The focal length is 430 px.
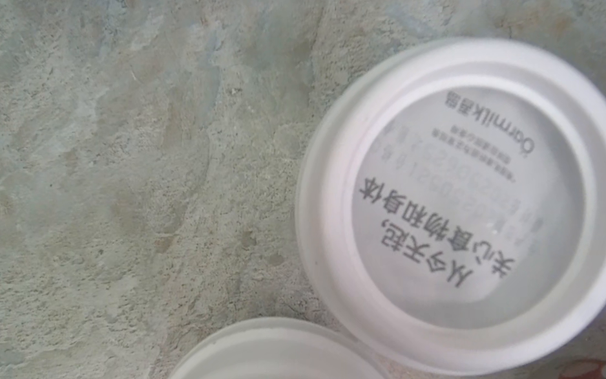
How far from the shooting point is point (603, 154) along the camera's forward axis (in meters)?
0.097

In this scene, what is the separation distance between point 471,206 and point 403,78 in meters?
0.032

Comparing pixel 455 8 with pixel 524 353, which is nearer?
pixel 524 353

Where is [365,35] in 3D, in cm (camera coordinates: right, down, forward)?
(2.3, -5.3, 17.1)

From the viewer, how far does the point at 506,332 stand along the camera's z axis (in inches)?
3.75

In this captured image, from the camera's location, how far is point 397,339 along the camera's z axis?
0.314 ft

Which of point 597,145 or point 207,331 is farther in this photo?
point 207,331

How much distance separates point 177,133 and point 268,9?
0.184ft

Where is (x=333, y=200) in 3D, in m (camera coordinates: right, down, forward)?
(0.006, 0.003, 0.097)

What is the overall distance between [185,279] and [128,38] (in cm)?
9.2

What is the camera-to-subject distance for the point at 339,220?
9.7 cm

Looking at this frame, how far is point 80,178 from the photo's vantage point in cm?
17.3

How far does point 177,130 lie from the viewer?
0.567 feet

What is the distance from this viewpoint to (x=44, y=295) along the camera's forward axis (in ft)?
0.561

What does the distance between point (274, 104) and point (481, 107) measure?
8.8 centimetres

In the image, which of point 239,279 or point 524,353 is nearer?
point 524,353

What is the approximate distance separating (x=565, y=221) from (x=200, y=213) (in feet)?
0.401

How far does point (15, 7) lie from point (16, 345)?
128 mm

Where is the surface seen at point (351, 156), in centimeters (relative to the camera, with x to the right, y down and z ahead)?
(1.1, -0.6, 9.8)

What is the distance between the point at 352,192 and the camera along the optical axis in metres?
0.098

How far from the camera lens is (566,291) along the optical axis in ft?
0.317
